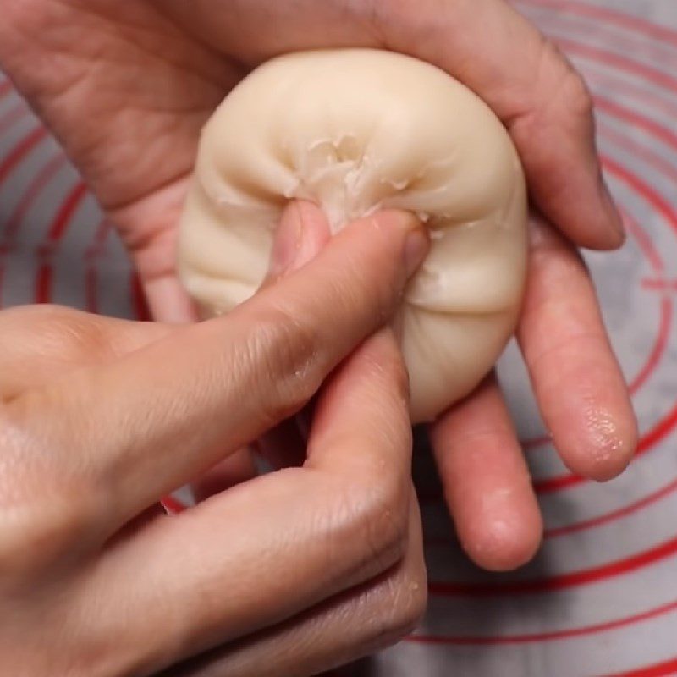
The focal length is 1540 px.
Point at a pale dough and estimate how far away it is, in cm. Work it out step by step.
Pixel: (359, 173)
Edge pixels: (219, 107), (521, 290)
Size in pixels = sqrt((521 - 219)^2 + (290 - 107)^2) = 353 px
Physical size ≈ 7.0 cm
Distance from the camera = focal length * physical size / size in pixels = 1540 * 7.0 / 353 = 30.5 cm
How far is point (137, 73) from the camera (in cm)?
36.0
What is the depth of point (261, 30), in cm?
32.6
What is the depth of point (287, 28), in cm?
32.2
